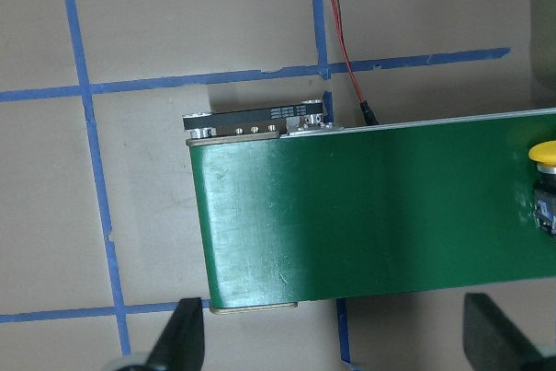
The arm's lateral step to align the jaws with the yellow button is 197 millimeters right.
Seen from the hand camera, aiming at the yellow button calls for a shift up.
